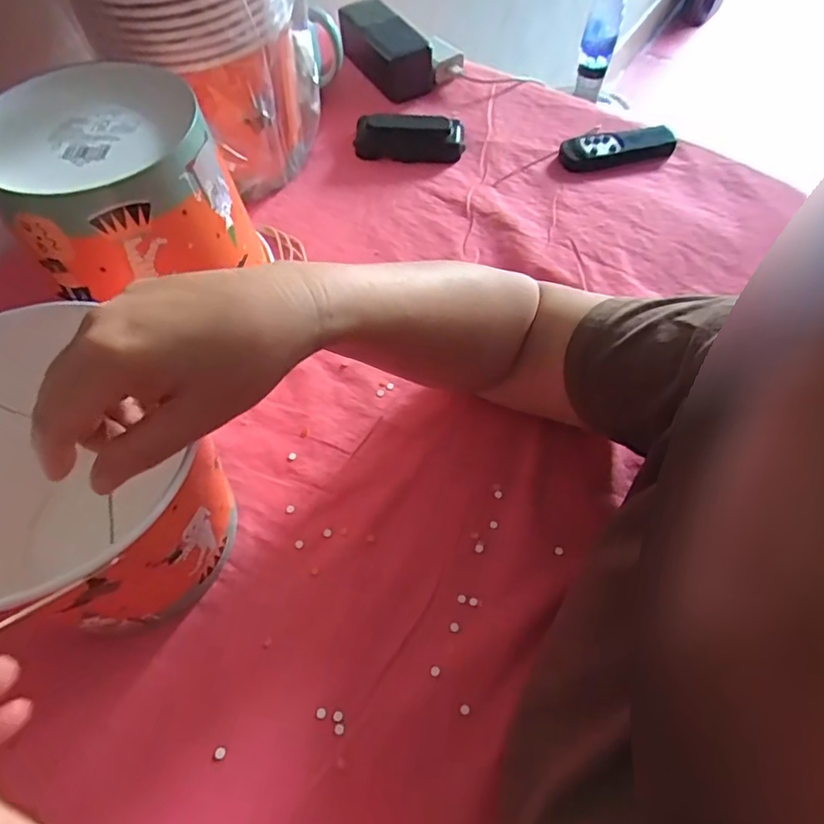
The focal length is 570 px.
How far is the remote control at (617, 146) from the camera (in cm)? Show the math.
Edge pixels: (558, 158), (675, 137)
Real span across the view ≈ 11.8 cm
Span in the image = sqrt((675 - 558)^2 + (158 - 137)^2) = 119 px
Depth = focal length * real span / span in the image = 570 * 11.8 / 119 = 56.5 cm
